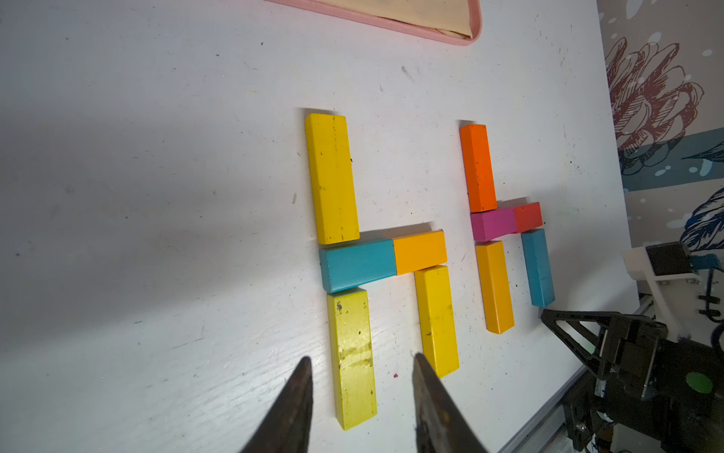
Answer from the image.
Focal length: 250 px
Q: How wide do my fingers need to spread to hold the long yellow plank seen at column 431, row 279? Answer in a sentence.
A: The long yellow plank seen at column 431, row 279 measures 3.2 centimeters across.
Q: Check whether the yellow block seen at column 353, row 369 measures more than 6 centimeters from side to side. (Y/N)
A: N
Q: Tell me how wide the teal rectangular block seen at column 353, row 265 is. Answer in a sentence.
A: To fit around the teal rectangular block seen at column 353, row 265, the fingers should spread 2.9 centimeters.
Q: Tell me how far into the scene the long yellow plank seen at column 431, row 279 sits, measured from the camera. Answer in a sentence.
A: As far as I can tell, the long yellow plank seen at column 431, row 279 is 22.9 centimeters from the camera.
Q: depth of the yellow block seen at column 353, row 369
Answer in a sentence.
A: The distance between the lens and the yellow block seen at column 353, row 369 is 18.7 centimeters.
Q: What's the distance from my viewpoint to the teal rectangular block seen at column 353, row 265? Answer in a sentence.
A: In this image, the depth of the teal rectangular block seen at column 353, row 265 is roughly 19.1 centimeters.
